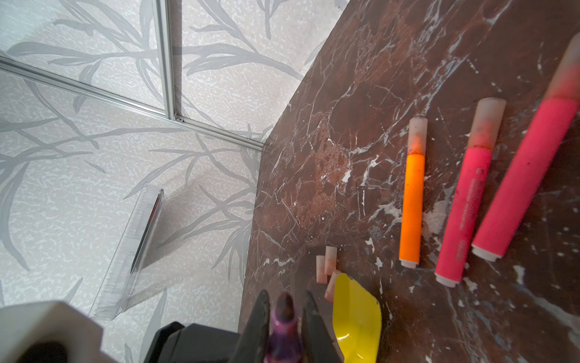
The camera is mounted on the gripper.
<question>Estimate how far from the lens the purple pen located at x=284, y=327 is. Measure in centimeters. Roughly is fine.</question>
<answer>Roughly 7 cm from the viewpoint.</answer>
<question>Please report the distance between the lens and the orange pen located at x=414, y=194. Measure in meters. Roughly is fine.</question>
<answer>That's 0.19 m.</answer>
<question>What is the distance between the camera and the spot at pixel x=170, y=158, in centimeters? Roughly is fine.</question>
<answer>It's roughly 81 cm from the lens.</answer>
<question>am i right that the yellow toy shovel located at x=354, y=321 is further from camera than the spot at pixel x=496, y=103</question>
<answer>yep</answer>
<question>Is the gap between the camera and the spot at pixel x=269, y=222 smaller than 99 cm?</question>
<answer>yep</answer>
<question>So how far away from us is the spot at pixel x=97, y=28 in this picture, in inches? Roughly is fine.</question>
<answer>Somewhere near 22 in.</answer>
